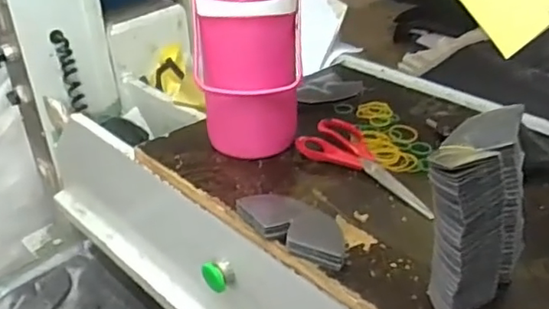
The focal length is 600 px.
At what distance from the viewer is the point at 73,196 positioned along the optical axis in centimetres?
109.2

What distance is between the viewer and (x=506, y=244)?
530mm

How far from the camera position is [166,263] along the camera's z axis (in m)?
0.909

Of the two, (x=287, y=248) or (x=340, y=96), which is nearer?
(x=287, y=248)

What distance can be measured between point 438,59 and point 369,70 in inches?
42.53

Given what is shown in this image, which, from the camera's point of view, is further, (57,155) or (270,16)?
(57,155)

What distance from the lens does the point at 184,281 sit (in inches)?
34.48

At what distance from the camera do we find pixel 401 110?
0.889 meters

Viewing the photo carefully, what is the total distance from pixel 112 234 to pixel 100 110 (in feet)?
0.797

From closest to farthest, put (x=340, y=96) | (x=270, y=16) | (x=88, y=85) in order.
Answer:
(x=270, y=16) → (x=340, y=96) → (x=88, y=85)

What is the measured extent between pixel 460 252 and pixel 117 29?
2.576ft

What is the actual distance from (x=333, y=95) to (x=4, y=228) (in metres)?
0.987

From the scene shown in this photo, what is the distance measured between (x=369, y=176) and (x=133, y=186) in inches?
17.93

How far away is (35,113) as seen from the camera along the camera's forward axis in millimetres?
1037

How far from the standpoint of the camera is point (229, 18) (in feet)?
2.286

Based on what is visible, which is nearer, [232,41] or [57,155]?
[232,41]

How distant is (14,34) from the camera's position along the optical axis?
0.956 m

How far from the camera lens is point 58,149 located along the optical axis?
3.468 feet

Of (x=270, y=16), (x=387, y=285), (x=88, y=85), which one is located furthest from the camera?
(x=88, y=85)

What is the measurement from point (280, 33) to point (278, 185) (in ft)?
0.592

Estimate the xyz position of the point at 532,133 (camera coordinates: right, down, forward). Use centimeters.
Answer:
(34.9, -2.9, 81.7)

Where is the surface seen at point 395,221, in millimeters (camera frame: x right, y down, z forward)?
(130, 71, 651)

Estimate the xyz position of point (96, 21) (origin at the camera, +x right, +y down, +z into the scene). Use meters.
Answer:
(-0.315, -0.234, 1.039)
